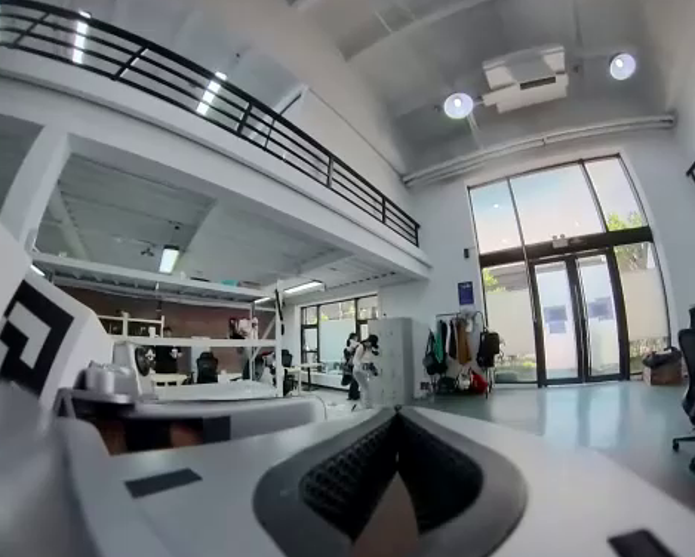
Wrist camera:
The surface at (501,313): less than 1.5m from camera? No
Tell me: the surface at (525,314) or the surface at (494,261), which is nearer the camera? The surface at (525,314)
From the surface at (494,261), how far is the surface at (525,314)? Approximately 1.3m
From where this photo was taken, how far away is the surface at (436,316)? Approximately 4.3m
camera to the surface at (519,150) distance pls Approximately 3.5m
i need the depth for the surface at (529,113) Approximately 3.2m
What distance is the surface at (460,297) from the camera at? Approximately 4.0m
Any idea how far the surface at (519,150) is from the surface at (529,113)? Approximately 1.0m
